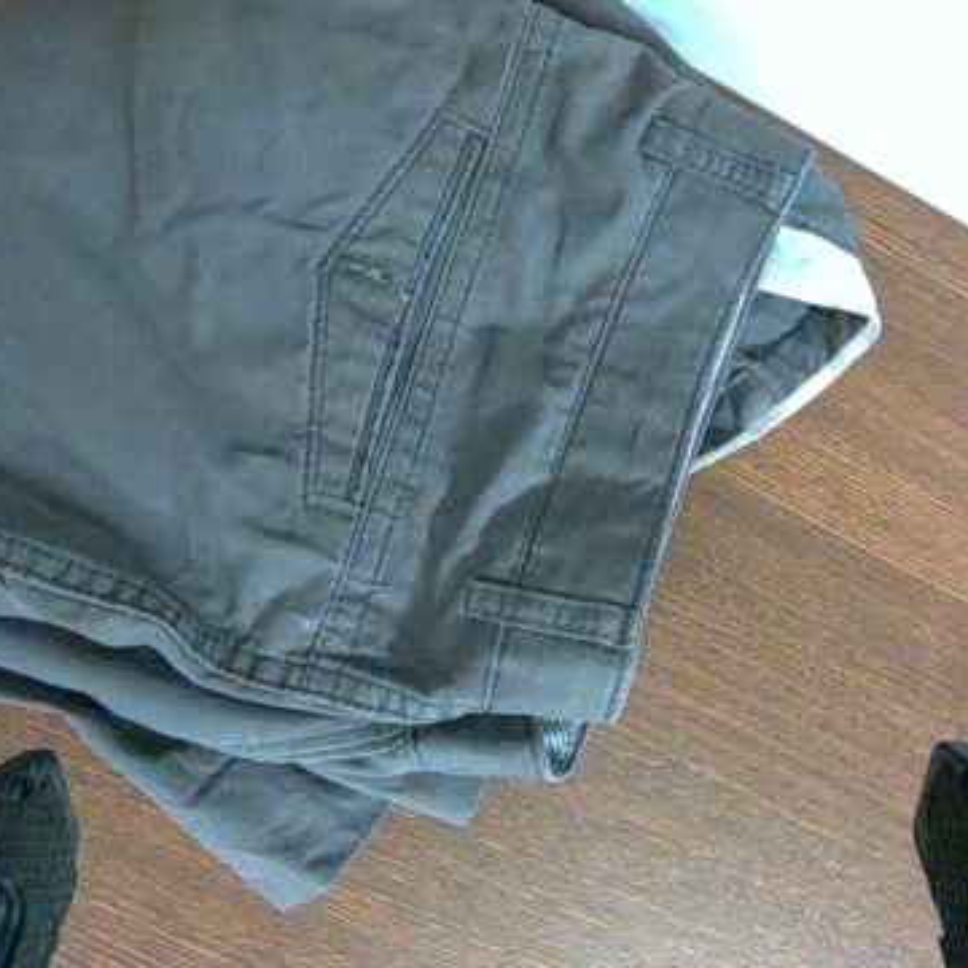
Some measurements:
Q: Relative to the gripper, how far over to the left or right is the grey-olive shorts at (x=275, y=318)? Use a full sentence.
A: Compared with the fingertips, the grey-olive shorts at (x=275, y=318) sit off to the side by 0.067 m left.
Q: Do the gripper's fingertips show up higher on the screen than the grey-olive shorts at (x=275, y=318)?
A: No.
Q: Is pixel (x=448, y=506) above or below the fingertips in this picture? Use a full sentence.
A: In the picture, pixel (x=448, y=506) is above the fingertips.
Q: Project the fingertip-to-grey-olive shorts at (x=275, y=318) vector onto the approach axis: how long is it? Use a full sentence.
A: Only counting the approach direction, the grey-olive shorts at (x=275, y=318) are forward of the fingertip plane by 0.180 m.
